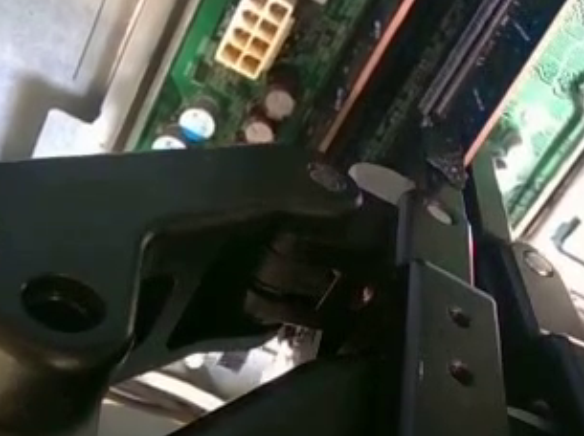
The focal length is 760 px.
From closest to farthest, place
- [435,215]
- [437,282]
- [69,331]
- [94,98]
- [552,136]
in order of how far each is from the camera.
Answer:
[69,331], [437,282], [435,215], [552,136], [94,98]

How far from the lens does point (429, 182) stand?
0.440 feet

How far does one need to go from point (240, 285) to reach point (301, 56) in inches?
2.88

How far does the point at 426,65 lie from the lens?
0.16 metres

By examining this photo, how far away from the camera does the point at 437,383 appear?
7.8 cm

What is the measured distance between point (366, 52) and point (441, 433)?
0.315 feet

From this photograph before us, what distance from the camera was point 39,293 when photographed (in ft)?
0.25

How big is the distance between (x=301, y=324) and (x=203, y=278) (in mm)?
18

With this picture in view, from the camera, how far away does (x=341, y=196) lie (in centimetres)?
11.5

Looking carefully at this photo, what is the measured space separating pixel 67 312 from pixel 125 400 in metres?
0.16

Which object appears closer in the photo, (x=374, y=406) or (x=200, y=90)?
(x=374, y=406)

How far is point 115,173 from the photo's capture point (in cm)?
9.5

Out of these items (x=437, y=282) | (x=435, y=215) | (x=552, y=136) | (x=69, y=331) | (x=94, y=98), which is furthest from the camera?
(x=94, y=98)

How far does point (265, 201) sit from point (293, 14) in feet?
0.22

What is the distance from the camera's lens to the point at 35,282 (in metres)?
0.07

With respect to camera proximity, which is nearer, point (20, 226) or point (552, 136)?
point (20, 226)

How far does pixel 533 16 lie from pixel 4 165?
0.11 metres

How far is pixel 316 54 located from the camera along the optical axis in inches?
6.49

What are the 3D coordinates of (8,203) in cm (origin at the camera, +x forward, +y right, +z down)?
(8.3, -2.9, -0.1)

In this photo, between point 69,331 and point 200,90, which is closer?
point 69,331

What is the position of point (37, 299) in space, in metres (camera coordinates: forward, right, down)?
(0.075, -0.023, 0.008)

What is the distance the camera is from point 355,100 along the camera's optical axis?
0.508ft

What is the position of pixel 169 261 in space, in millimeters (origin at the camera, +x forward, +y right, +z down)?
(92, -14, 5)
